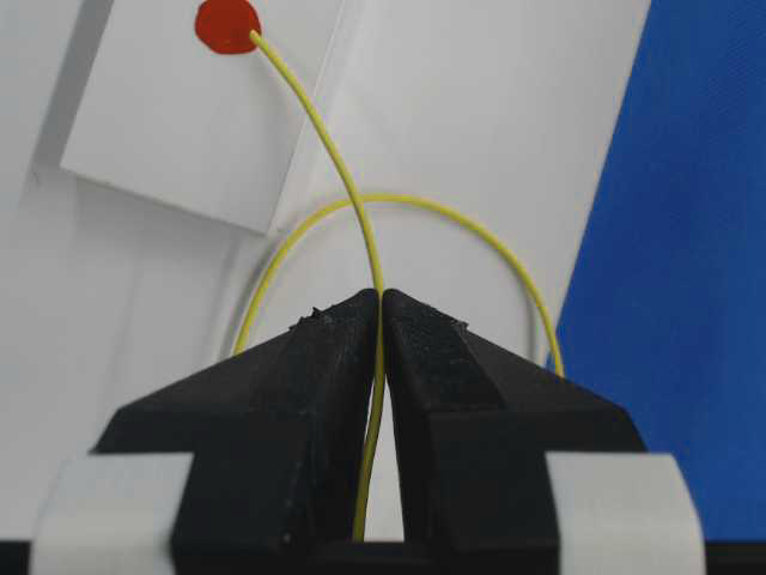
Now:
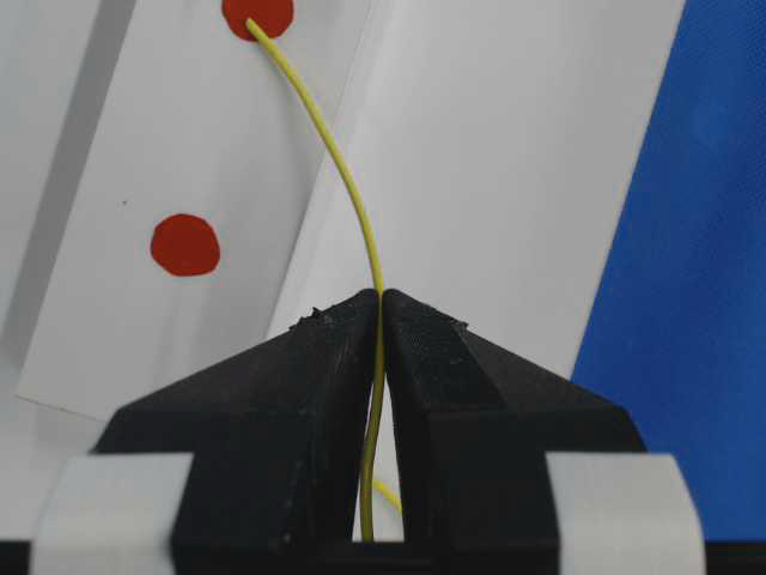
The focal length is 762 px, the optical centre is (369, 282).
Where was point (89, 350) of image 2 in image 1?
[132, 122]
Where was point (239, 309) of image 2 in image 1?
[279, 89]
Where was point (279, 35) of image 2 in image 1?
out of view
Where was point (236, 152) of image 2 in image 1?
out of view
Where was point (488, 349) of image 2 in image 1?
on the gripper
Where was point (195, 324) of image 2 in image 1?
[236, 101]
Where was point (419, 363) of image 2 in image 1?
on the gripper
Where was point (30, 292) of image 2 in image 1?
[72, 86]
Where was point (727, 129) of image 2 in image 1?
out of view
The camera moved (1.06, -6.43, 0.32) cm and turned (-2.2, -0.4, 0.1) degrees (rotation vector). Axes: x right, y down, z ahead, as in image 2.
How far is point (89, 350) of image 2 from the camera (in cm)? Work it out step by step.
In image 1: (132, 122)
Lens distortion: small
With the camera's turn undone = (132, 122) rotated by (2.2, 0.4, -0.1) degrees = (135, 92)
Parallax in y = 92 - 350 = -258 px
Pixels from centre = 92 - 282 = -190 px
Depth = (focal length × move down - pixels from centre × move ahead) / parallax = (762 × (-6.43) - (-190) × 0.32) / (-258) = (-4899.66 - (-60.8)) / (-258) = -4838.86 / (-258) = 18.8 cm
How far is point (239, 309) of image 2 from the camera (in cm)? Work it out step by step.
In image 1: (279, 89)
Lens distortion: small
With the camera's turn undone = (279, 89) rotated by (2.2, 0.4, -0.1) degrees = (283, 58)
Parallax in y = 58 - 309 = -251 px
Pixels from centre = 58 - 282 = -224 px
Depth = (focal length × move down - pixels from centre × move ahead) / parallax = (762 × (-6.43) - (-224) × 0.32) / (-251) = (-4899.66 - (-71.68)) / (-251) = -4827.98 / (-251) = 19.2 cm
